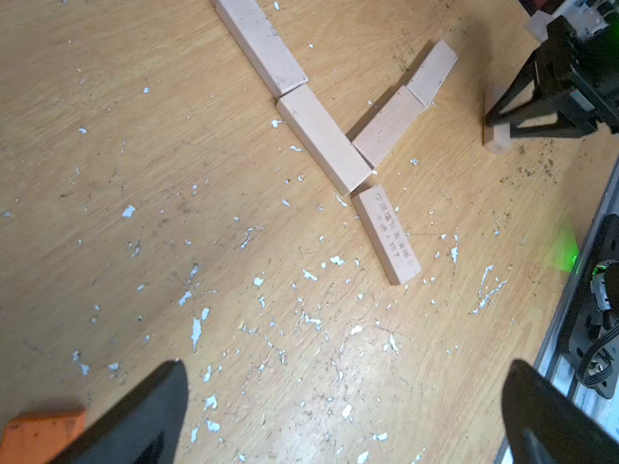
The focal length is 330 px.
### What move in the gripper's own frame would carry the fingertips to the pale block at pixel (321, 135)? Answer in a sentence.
Head 1.2 cm to the left, 0.3 cm up and 19.7 cm forward.

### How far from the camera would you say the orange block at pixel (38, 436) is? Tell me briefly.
About 15.6 cm.

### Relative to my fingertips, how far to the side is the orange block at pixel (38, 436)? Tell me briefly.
Probably 14.1 cm to the left.

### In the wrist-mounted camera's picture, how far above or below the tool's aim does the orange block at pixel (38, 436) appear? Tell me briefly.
Should be 7.9 cm down.

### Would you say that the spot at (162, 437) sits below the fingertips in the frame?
Yes.

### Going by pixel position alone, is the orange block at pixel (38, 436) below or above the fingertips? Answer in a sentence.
In the image, the orange block at pixel (38, 436) is below the fingertips.

